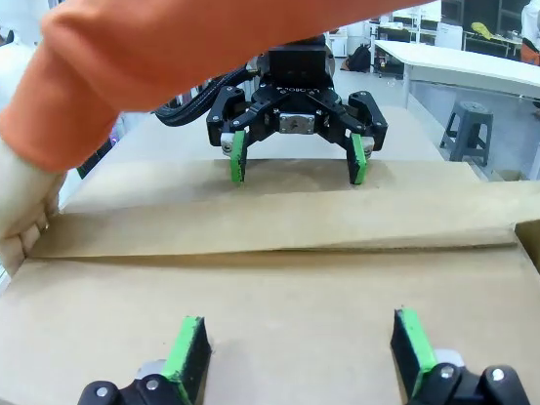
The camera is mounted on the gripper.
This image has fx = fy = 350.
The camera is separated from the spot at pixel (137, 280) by 17.7 centimeters.
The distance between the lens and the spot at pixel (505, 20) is 439.0 centimeters.
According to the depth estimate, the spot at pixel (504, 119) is 299.3 centimeters from the camera.
